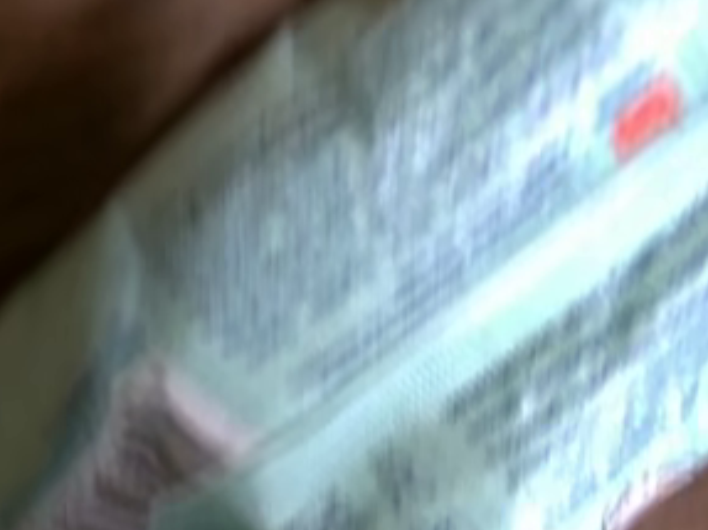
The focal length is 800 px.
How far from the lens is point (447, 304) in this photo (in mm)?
76

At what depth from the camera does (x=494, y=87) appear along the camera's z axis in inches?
2.83

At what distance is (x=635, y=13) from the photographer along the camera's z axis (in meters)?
0.071

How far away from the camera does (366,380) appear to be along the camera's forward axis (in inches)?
3.03

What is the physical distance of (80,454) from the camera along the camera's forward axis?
74mm

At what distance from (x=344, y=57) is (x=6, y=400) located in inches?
1.81

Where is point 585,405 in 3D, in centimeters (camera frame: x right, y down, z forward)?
(2.2, 1.4, 8.3)

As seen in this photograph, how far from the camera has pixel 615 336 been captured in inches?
3.22

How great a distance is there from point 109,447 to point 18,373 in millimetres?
12

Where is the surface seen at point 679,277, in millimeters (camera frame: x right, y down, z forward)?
(30, 1, 81)

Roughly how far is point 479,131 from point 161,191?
3.0 cm

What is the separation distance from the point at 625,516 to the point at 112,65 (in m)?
0.071

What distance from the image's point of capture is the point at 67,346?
0.073 m

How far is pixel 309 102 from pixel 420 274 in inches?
0.73

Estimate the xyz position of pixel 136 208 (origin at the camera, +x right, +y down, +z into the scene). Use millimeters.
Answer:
(-21, -6, 77)

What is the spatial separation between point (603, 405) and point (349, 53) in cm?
4.2

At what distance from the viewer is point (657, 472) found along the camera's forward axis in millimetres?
88

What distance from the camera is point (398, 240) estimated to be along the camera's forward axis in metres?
0.074
